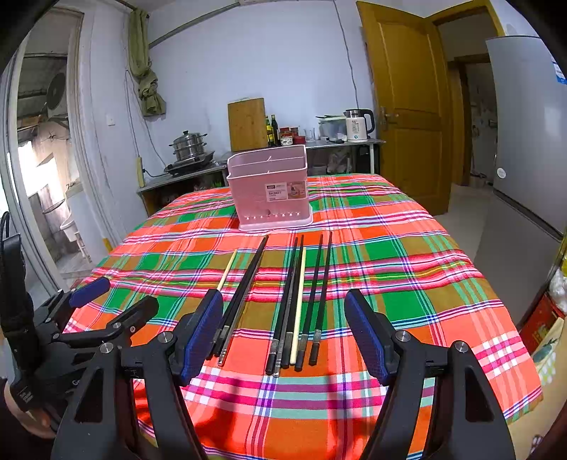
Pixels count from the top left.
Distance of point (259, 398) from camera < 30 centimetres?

yes

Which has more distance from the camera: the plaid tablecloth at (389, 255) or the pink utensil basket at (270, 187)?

pink utensil basket

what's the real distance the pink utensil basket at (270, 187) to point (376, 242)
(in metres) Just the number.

0.202

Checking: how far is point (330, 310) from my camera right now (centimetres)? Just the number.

22.5

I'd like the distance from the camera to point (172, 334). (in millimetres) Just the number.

72

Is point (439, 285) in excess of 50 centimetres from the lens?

no

